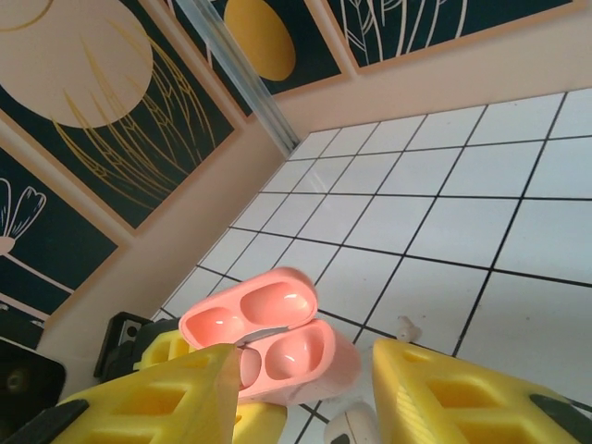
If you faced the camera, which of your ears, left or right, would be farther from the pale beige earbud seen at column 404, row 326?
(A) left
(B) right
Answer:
B
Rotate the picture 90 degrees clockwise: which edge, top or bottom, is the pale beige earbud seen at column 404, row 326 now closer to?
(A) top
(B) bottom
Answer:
B
